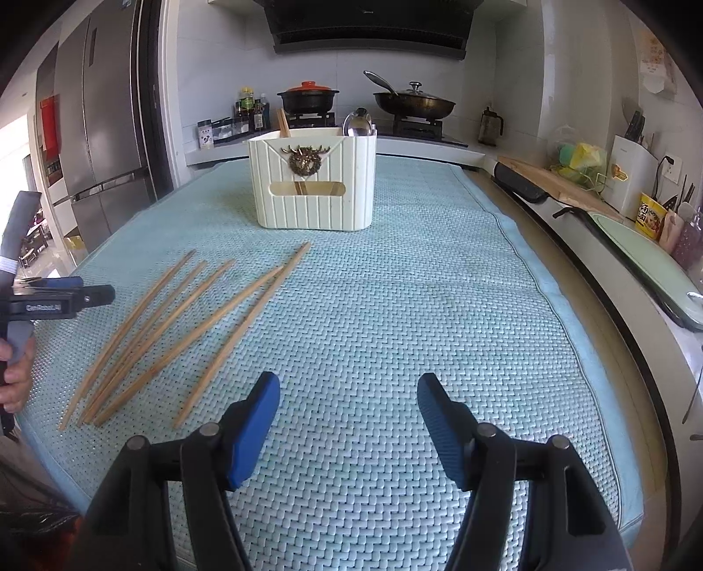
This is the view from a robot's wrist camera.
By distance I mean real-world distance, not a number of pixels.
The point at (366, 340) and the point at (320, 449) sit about 9.2cm from each other.
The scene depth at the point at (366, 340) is 20.8cm.
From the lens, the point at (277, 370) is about 18.5cm away.
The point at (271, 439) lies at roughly 14.6cm from the camera.
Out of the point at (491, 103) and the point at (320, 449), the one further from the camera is the point at (491, 103).
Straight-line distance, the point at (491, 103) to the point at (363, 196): 126.1cm.
